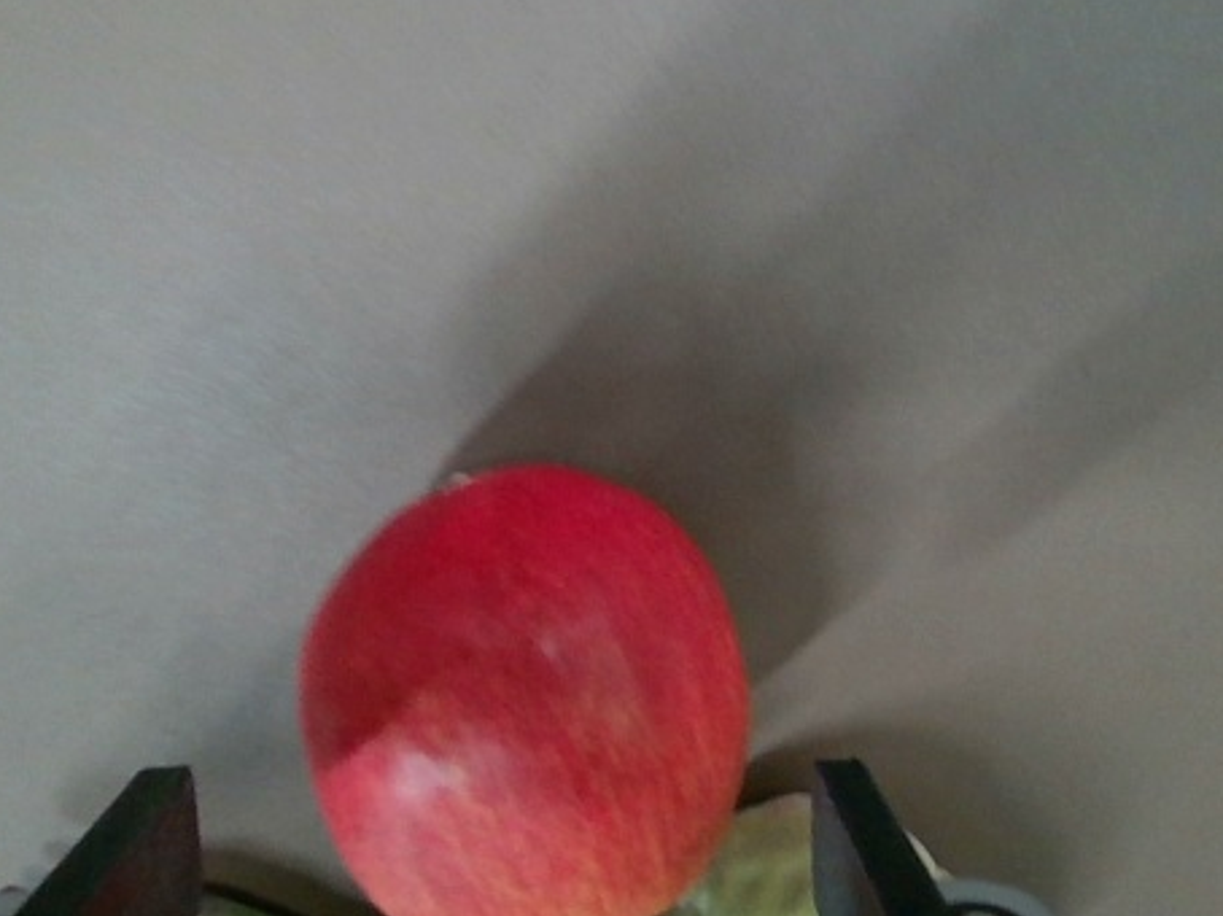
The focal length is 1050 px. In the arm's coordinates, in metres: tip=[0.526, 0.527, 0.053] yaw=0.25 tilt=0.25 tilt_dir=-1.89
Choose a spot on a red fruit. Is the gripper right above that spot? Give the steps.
Red fruit: at (523, 688)
Going straight down, the gripper lands at: (506, 782)
Offset right in the picture ≈ 0.005 m
Offset up in the picture ≈ 0.025 m
Picture right, in the arm's axes = (cos(yaw), sin(yaw)) = (cos(0.25), sin(0.25)) = (0.969, 0.247)
Picture up, in the arm's axes = (-sin(yaw), cos(yaw)) = (-0.247, 0.969)
Move = offset right * picture right + offset up * picture up = 0.005 * (0.969, 0.247) + 0.025 * (-0.247, 0.969) = (-0.001, 0.025) m
Target = tip + move = (0.526, 0.527) + (-0.001, 0.025) = (0.525, 0.552) m
Distance to move = sqrt((-0.001)^2 + 0.025^2) = 0.025 m
Lined up (within 0.02 m)? 0.025 >= 0.02, so no
